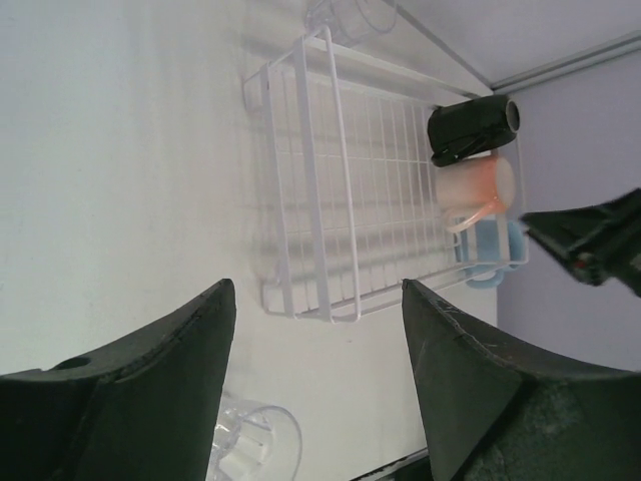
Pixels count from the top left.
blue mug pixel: <492, 250>
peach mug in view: yes
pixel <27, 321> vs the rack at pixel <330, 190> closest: pixel <27, 321>
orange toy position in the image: no orange toy visible
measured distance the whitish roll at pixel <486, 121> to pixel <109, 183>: not in view
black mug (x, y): <472, 128>
